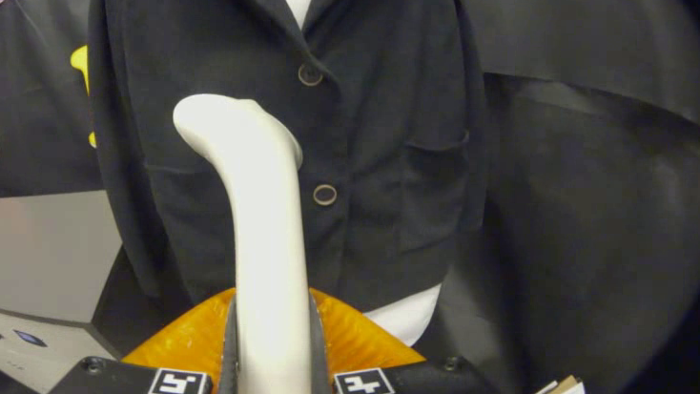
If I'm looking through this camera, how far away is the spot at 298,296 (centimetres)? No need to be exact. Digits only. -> 12
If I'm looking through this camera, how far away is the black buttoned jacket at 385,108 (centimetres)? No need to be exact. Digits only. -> 27
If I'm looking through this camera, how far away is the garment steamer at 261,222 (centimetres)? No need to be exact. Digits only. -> 12
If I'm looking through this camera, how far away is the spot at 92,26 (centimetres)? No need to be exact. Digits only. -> 17
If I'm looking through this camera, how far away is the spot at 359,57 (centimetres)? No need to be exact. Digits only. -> 25
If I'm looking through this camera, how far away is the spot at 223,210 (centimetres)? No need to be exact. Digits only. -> 25
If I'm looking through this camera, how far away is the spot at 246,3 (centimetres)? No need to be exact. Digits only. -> 18
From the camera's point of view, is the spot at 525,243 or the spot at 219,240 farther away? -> spot at 525,243
